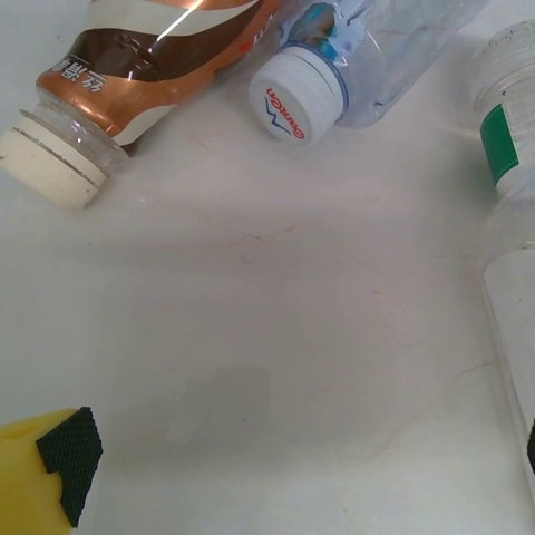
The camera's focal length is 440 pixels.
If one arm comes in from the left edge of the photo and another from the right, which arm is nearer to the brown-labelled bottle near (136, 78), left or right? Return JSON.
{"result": "left"}
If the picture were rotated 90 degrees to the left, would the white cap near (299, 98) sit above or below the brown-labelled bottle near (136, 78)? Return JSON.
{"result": "above"}
